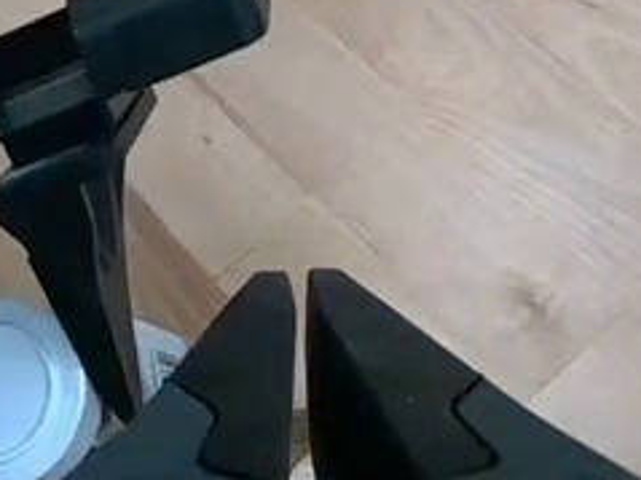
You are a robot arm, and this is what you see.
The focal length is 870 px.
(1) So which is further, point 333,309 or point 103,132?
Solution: point 103,132
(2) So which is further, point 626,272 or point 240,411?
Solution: point 626,272
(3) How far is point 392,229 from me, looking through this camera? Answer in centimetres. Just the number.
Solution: 30.3
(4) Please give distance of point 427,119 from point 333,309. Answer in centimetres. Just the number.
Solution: 22.8
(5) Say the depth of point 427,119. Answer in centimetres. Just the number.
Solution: 31.1
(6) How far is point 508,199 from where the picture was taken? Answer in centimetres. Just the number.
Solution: 30.0
